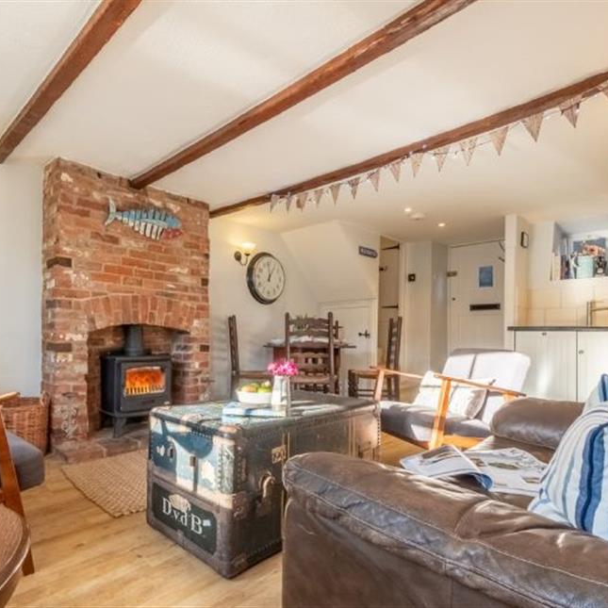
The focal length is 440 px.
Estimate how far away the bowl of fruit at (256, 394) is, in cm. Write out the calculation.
Opposite edges: (235, 392), (271, 392)
Physical size ~ 17.1 cm
Size in the image = 271 - 235 = 36 px
Distance = focal length * physical size / size in the image = 440 * 17.1 / 36 = 209.0 cm
